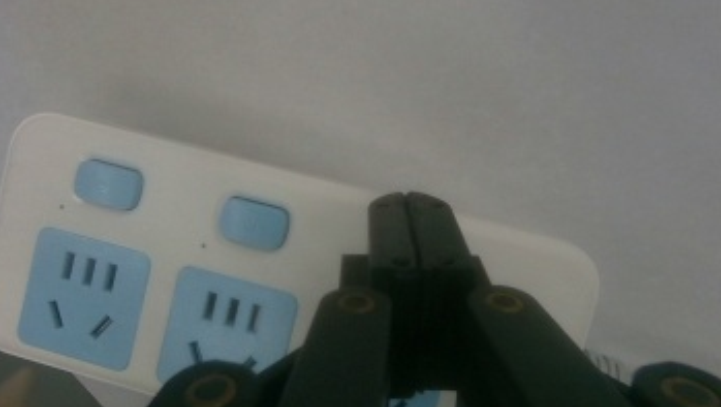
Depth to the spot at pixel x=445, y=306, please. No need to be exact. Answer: From the lens, the spot at pixel x=445, y=306 is about 8 cm away.
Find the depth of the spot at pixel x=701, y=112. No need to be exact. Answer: The range from the camera to the spot at pixel x=701, y=112 is 14 cm.
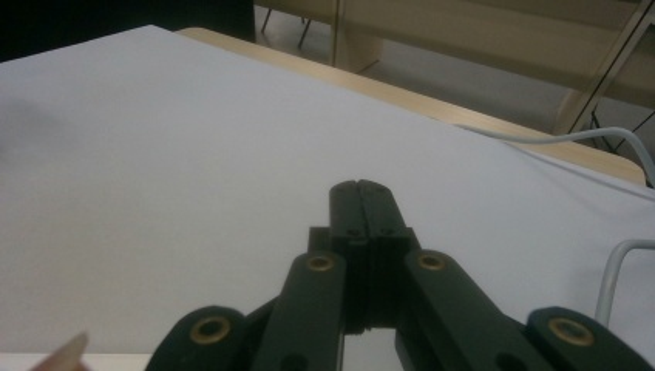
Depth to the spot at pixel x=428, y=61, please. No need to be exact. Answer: From the lens, the spot at pixel x=428, y=61 is about 202 cm away.
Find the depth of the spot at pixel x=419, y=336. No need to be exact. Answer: The range from the camera to the spot at pixel x=419, y=336 is 7 cm.
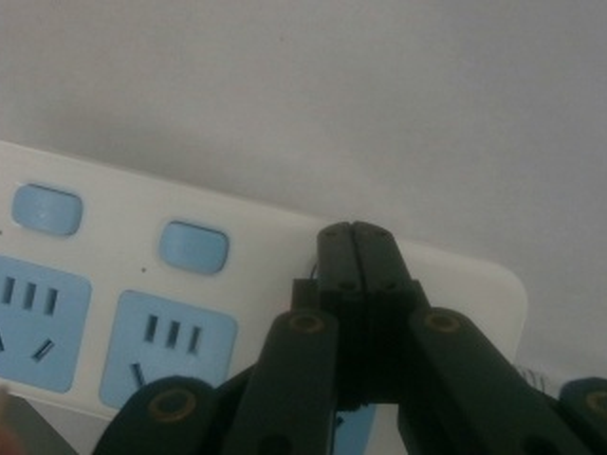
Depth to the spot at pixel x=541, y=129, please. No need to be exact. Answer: From the lens, the spot at pixel x=541, y=129 is about 13 cm away.
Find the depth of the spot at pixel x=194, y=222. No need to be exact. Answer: The range from the camera to the spot at pixel x=194, y=222 is 11 cm.
